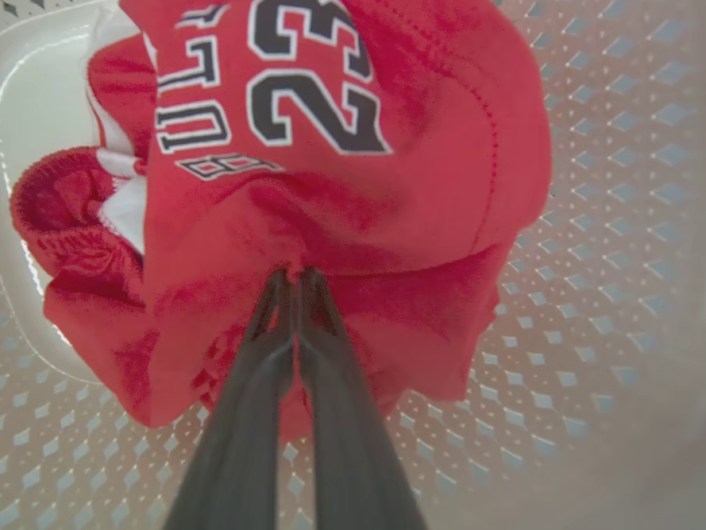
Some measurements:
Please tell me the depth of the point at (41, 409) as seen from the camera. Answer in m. 0.157 m
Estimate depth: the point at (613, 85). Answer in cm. 16.1 cm
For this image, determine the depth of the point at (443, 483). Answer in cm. 15.1 cm
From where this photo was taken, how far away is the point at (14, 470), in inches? 5.2 in
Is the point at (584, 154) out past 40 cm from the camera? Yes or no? no
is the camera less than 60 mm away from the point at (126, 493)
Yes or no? no
